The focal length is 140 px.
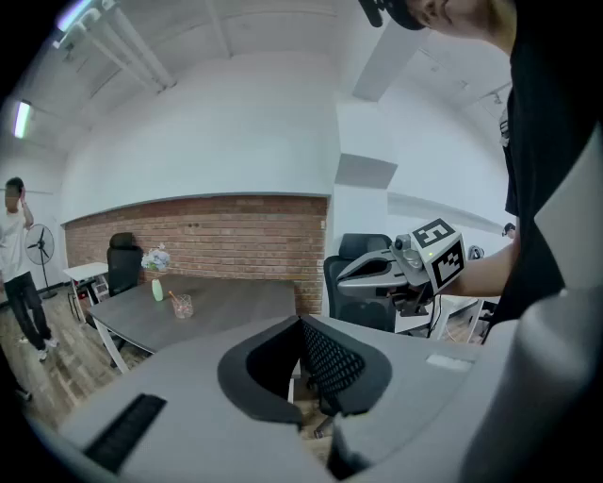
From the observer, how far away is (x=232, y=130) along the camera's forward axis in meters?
0.860

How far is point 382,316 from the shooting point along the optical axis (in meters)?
0.744

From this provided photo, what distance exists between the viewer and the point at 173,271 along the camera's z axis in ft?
3.410

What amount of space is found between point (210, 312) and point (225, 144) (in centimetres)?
112.1

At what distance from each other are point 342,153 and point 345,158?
4.3 cm

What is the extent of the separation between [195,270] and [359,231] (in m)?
1.359

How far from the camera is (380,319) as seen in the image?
74.5 cm

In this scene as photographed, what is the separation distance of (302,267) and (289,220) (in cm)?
38.9

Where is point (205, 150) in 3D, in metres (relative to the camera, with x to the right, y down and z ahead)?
(-0.735, -0.702, 0.859)

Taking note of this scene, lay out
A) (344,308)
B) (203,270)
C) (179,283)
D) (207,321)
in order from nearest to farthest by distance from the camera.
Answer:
1. (207,321)
2. (344,308)
3. (179,283)
4. (203,270)

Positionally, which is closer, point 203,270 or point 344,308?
point 344,308

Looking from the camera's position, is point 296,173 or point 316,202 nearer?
point 296,173

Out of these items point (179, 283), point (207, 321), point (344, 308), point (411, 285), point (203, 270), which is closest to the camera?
point (411, 285)

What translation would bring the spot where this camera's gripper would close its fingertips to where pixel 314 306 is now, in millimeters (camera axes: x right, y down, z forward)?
(100, 503, 1054)

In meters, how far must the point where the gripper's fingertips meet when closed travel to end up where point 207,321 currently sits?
0.678

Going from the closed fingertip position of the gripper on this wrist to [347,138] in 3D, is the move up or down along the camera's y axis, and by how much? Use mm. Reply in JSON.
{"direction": "up", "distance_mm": 674}

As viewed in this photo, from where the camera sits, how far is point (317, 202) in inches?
43.13

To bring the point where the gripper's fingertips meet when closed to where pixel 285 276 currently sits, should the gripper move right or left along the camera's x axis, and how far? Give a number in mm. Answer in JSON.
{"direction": "left", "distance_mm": 135}

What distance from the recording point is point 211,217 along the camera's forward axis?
1.038m

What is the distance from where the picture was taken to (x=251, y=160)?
89.7cm

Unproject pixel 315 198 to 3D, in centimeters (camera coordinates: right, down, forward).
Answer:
(10.6, -34.2, 109.2)

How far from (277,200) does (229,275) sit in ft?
2.394

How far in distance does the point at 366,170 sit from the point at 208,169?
3.647ft

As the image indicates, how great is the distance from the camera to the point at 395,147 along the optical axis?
74.5cm

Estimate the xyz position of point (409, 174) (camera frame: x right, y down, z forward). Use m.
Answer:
(0.883, -0.550, 0.941)

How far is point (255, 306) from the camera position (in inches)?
28.12
